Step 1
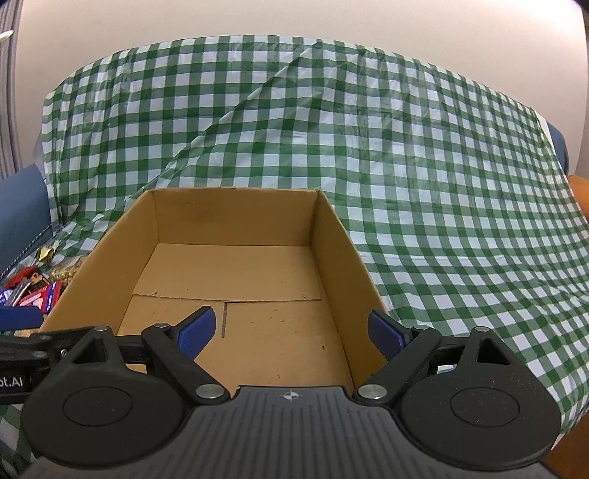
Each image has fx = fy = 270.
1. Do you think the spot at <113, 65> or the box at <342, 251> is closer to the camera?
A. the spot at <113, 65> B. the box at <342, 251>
B. the box at <342, 251>
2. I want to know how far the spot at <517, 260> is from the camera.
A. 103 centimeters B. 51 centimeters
B. 51 centimeters
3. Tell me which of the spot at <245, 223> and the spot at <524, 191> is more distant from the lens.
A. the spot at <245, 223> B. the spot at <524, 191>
B. the spot at <524, 191>
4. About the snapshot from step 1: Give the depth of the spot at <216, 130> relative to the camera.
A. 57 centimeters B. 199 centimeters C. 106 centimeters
A. 57 centimeters
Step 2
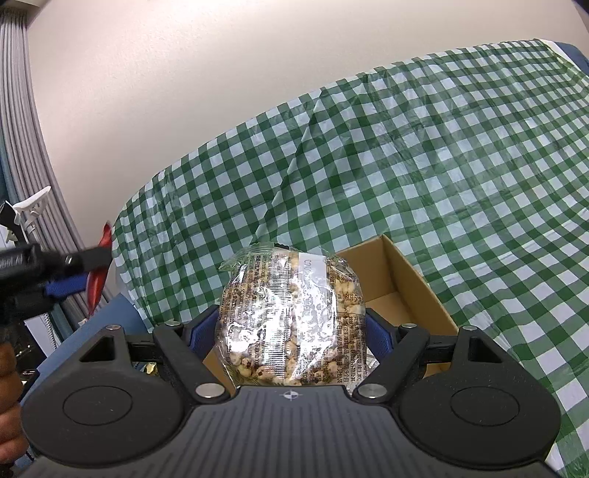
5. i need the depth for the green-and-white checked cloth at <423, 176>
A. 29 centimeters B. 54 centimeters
B. 54 centimeters
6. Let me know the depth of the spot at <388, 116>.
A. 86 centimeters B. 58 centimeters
B. 58 centimeters
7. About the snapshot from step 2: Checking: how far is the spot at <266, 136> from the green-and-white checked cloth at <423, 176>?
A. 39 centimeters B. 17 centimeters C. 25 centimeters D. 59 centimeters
A. 39 centimeters
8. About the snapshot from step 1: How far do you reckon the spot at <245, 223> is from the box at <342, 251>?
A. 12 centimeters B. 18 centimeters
B. 18 centimeters
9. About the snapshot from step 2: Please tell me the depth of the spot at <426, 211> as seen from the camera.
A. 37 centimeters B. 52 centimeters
B. 52 centimeters
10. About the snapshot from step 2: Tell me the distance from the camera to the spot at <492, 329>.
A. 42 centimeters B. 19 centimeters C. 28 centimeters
C. 28 centimeters
